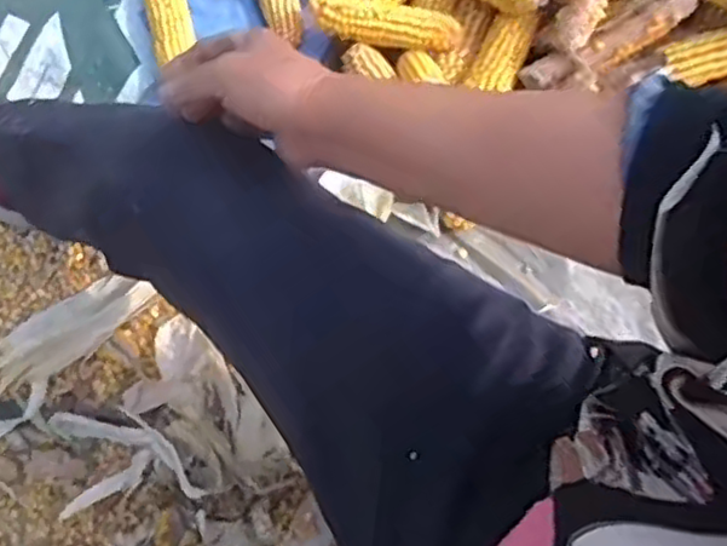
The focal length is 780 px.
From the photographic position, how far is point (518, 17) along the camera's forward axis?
0.89 meters

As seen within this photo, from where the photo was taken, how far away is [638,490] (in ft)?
1.13

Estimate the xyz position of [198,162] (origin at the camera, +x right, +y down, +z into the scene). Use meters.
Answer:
(-0.108, -0.071, 0.490)

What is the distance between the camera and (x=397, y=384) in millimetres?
485

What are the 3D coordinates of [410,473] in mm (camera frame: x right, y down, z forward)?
(22, 116, 486)

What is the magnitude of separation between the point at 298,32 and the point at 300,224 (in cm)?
49.5

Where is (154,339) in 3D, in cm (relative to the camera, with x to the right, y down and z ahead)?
(-22.9, 7.2, 82.4)

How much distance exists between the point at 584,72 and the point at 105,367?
0.60 m

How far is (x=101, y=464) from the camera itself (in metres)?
0.78

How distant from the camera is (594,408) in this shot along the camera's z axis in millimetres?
408

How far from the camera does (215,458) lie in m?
0.76

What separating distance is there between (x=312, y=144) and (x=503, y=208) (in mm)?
109

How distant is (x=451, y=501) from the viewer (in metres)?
0.48

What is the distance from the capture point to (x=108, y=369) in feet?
2.65

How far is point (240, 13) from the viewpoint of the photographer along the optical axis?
922 millimetres
